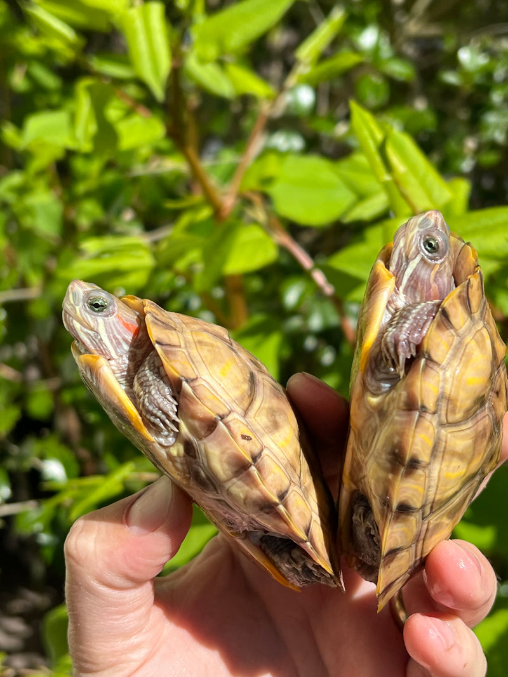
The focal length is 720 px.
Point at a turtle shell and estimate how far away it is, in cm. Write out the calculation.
Position in the image: (223, 438)
Opposite edges: (77, 281), (337, 584)
Span in pixels = √((337 - 77)² + (584 - 281)²) = 399 px
Physical span ≈ 8.8 cm
Depth = focal length · physical span / span in pixels = 720 · 8.8 / 399 = 15.9 cm
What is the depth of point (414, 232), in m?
0.158
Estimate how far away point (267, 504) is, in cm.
15.5
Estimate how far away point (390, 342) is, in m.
0.147
